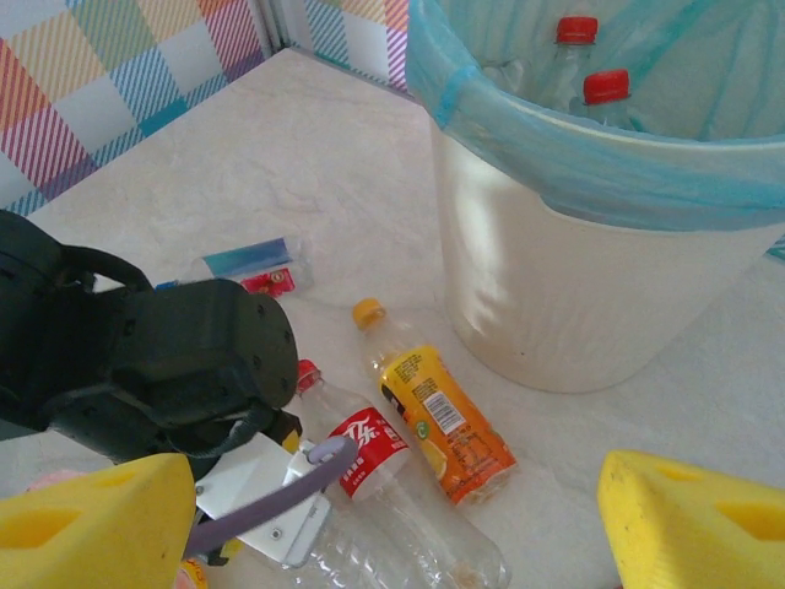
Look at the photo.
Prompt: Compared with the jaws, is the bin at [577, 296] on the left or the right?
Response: Right.

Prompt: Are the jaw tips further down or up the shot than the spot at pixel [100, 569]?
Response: Up.

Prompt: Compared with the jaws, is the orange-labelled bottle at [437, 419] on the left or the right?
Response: Right.

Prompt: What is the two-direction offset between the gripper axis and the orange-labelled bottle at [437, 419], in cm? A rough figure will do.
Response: 4cm right, 18cm down.

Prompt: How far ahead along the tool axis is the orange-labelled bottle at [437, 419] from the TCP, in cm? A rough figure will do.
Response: 23cm.

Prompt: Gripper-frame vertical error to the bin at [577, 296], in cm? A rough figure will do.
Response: 6cm down.

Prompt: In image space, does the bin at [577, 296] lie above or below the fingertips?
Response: Above.

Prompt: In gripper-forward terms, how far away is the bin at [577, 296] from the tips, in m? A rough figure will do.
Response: 0.20m.

